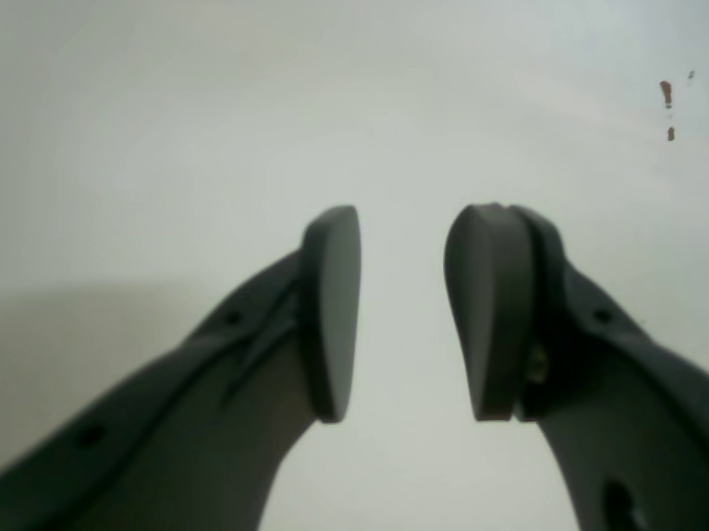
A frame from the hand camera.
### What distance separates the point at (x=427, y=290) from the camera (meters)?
Around 0.208 m.

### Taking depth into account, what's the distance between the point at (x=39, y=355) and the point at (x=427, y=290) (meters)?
Around 0.170 m.

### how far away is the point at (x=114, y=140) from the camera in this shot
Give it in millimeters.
Around 229 mm.

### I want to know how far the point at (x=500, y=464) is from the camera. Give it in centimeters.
Around 20.4 cm.

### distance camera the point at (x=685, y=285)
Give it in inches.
Around 7.6 in.

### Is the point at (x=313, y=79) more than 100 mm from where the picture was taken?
Yes.

